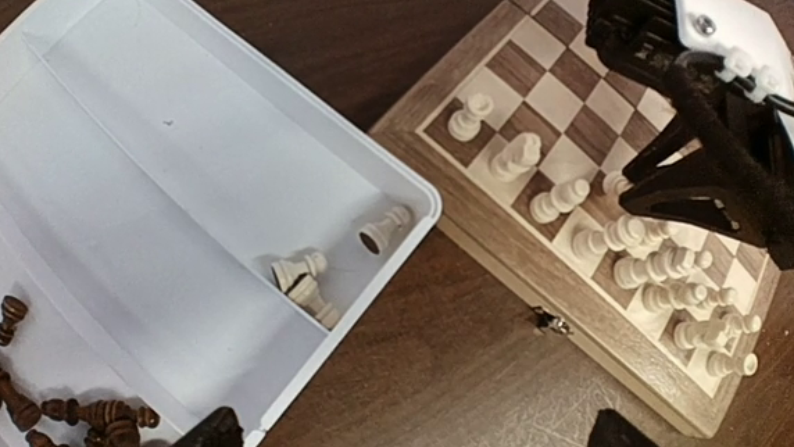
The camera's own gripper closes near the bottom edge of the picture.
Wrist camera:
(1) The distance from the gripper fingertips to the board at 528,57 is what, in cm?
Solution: 24
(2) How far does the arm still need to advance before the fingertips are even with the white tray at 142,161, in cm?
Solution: 15
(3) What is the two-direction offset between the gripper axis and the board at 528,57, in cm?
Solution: right 7; up 5
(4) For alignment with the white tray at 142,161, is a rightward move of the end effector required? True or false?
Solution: False.
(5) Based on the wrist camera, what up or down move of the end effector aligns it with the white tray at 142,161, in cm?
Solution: up 1
